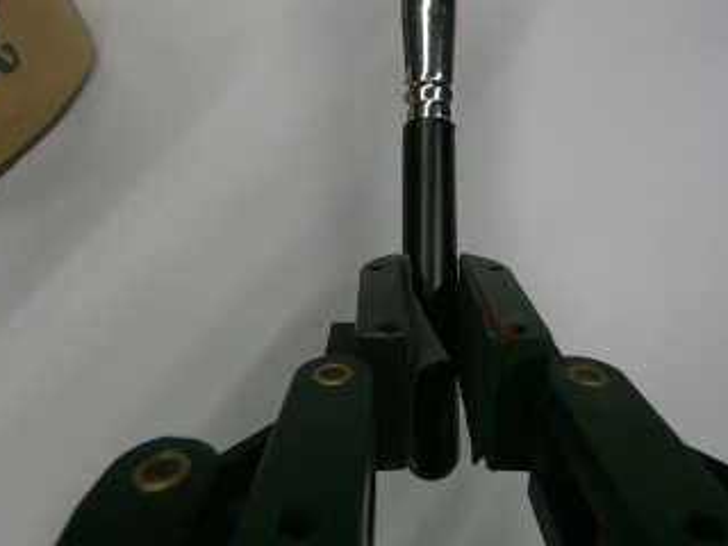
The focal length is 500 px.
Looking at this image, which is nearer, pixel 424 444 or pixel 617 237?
pixel 424 444

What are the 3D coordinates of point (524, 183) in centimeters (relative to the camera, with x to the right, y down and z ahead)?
(4.7, -2.7, 14.4)

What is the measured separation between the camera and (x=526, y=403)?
0.07 meters

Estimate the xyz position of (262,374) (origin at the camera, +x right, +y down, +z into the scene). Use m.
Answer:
(-0.026, 0.027, 0.131)

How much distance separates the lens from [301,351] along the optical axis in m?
0.13

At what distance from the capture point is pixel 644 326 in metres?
0.13

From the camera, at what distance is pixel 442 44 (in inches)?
3.76

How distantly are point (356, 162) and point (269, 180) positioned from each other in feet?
0.09

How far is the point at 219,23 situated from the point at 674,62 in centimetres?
14.7

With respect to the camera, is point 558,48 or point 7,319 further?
point 558,48

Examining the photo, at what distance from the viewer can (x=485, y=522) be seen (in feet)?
0.40

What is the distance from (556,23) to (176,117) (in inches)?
4.91

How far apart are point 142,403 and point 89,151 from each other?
7.6cm

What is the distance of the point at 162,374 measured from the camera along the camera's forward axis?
0.430ft

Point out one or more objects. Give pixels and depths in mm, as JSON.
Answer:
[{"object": "makeup brush", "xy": [428, 137], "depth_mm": 92}]

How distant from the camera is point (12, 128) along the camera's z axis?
138 millimetres

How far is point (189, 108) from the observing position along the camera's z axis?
0.499 feet

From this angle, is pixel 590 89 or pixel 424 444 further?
pixel 590 89
